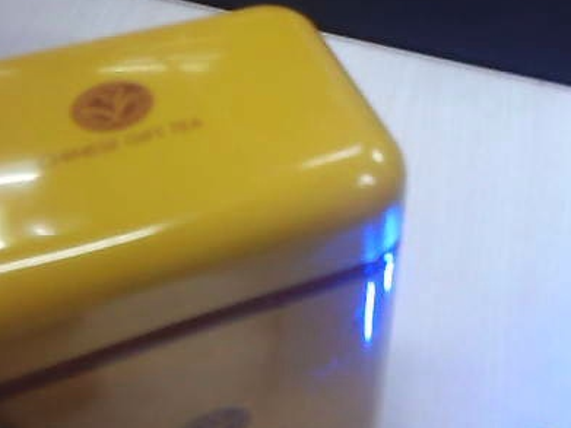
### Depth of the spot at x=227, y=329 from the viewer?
It's 10 cm away.

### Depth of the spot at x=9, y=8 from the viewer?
It's 30 cm away.

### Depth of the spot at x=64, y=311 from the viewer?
It's 8 cm away.

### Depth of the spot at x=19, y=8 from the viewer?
It's 30 cm away.

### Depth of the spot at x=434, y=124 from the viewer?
It's 28 cm away.

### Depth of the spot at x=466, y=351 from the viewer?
It's 23 cm away.

